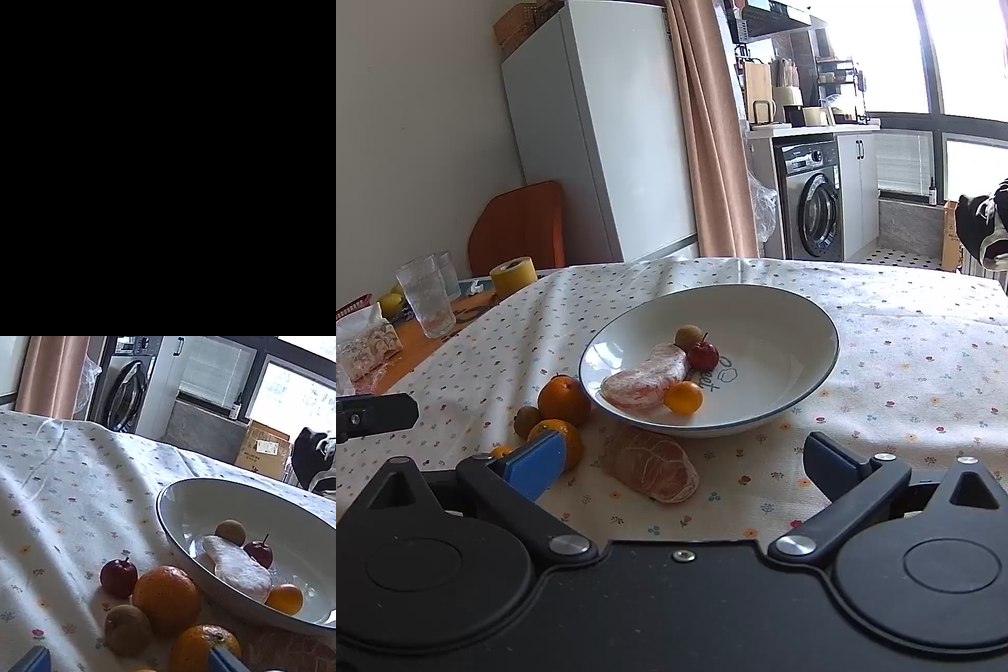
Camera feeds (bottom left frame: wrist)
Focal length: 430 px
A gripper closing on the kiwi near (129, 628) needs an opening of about 0.026 m.
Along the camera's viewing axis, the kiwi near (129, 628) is 0.225 m out.
